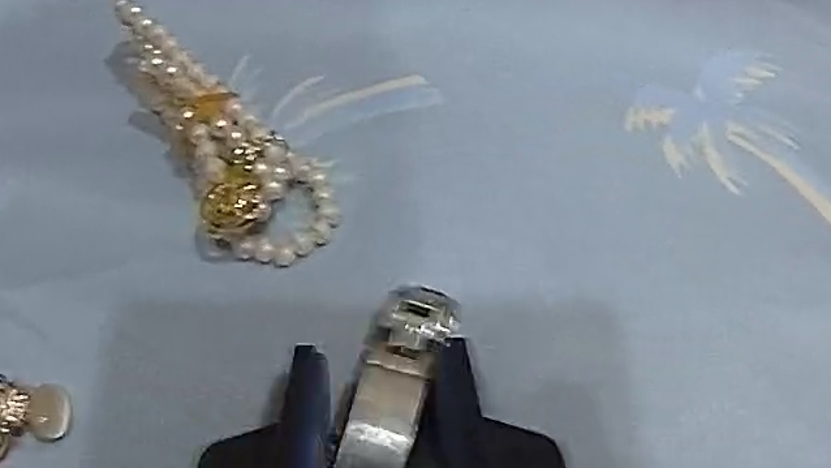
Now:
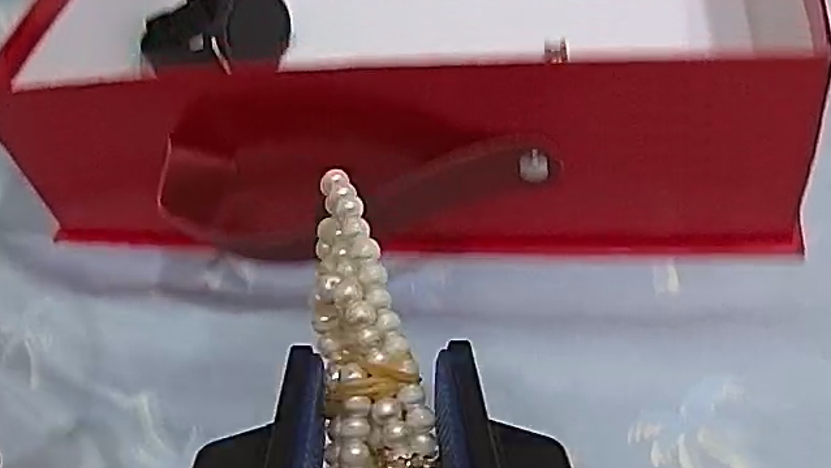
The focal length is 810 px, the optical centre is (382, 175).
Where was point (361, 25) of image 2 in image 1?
out of view
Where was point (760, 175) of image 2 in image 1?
out of view
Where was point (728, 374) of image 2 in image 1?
[750, 53]
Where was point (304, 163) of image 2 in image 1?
out of view
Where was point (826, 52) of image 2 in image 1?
out of view
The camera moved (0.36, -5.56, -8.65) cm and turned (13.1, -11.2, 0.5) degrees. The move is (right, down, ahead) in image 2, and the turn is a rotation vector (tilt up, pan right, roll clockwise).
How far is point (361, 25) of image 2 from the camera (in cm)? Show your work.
Match in image 1: out of view, so can't triangulate
Depth by eye ≈ 41.7 cm
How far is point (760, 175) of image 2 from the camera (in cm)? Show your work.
Match in image 1: out of view, so can't triangulate
Depth by eye ≈ 24.7 cm
